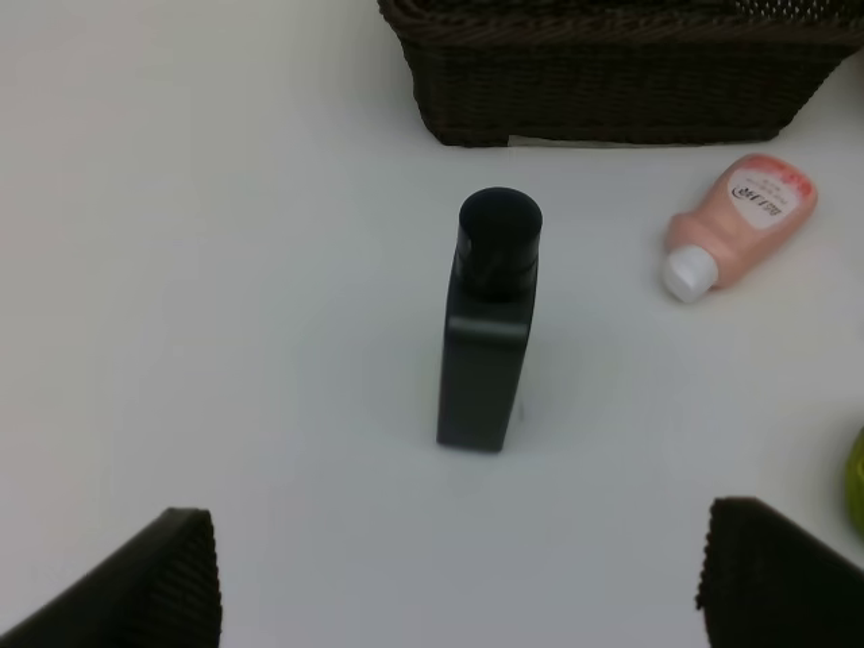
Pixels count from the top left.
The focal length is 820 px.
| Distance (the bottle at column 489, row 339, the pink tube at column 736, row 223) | 21.5 centimetres |
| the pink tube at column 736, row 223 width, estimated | 4.8 centimetres |
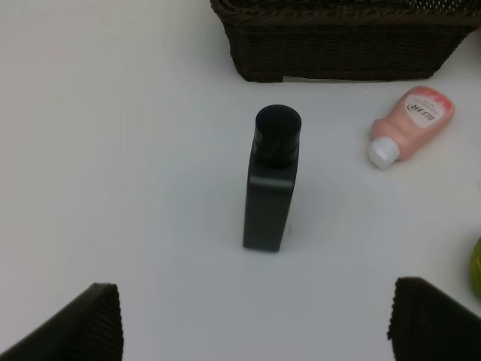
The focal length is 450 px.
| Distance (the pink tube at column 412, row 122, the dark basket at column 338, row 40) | 11.4 centimetres |
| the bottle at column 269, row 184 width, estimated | 3.3 centimetres |
